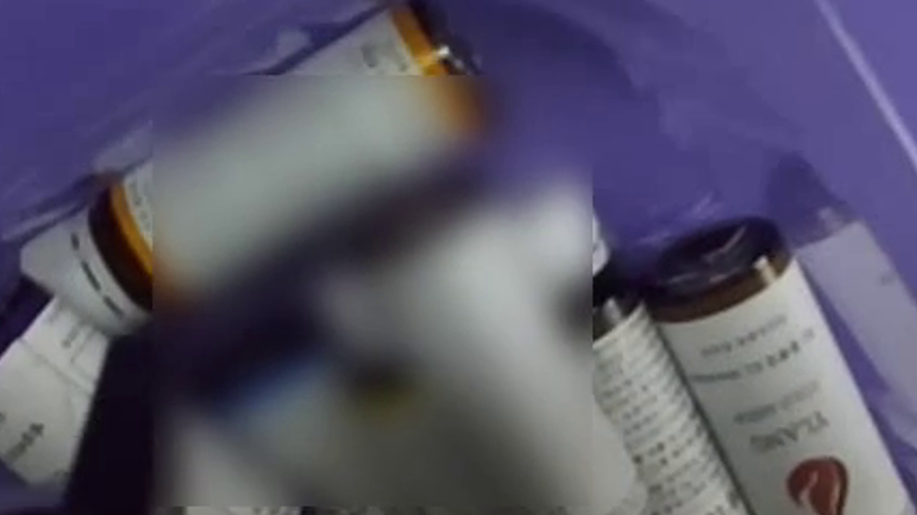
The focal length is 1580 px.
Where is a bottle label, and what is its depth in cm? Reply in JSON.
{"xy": [754, 350], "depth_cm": 24.6}
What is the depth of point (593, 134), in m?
0.26
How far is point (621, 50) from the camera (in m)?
0.26
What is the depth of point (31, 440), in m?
0.23
